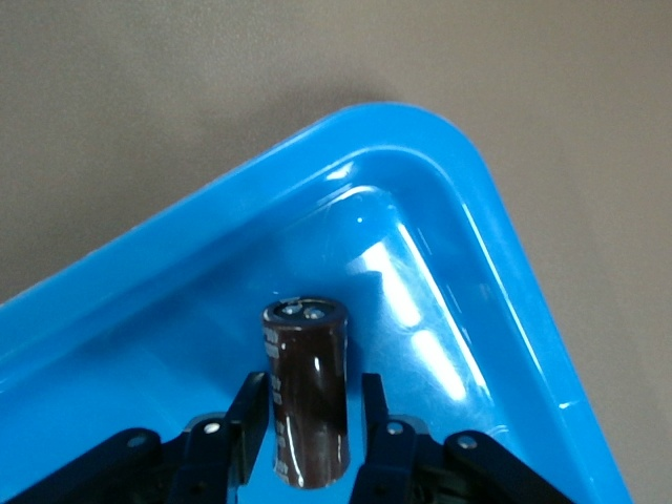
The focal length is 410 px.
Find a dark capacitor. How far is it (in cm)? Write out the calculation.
Pixel: (307, 392)
Endpoints: (272, 393), (345, 392)
Apparent size = sqrt((345 - 272)^2 + (393 - 392)^2) = 73 px
True size ≈ 2.5 cm
Distance from the camera = focal length * true size / apparent size = 410 * 2.5 / 73 = 14.0 cm
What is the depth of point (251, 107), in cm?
13.9
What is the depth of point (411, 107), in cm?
11.3
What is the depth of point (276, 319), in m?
0.13
